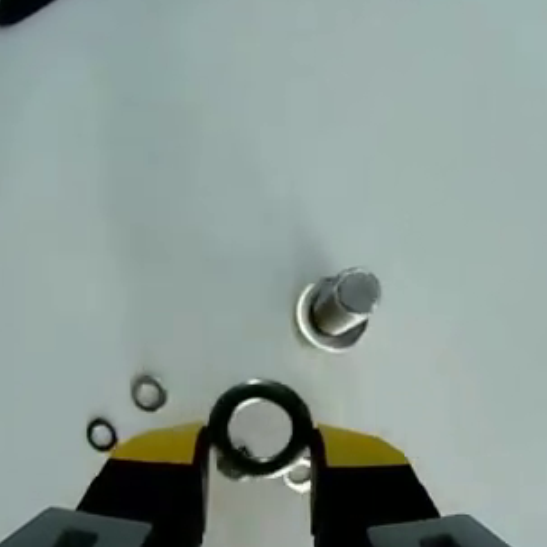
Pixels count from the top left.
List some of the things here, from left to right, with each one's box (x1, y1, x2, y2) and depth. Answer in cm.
silver metal ring: [130, 374, 168, 412], 18.7 cm
silver metal ring: [282, 455, 312, 495], 17.1 cm
silver metal ring: [294, 280, 368, 354], 18.3 cm
metal cylinder: [311, 267, 381, 338], 13.2 cm

